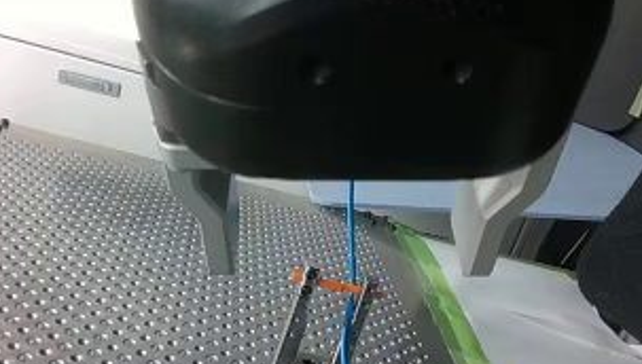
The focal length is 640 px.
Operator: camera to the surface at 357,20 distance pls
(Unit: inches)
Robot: Its depth is about 2.9 in.
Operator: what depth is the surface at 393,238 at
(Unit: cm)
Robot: Roughly 86.5 cm.
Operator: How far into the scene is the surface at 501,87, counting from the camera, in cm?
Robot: 8.2 cm, roughly.
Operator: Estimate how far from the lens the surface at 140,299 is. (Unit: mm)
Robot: Estimated at 513 mm.
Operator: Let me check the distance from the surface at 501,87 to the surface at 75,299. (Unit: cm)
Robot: It's about 46.5 cm.
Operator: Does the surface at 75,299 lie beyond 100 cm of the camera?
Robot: No
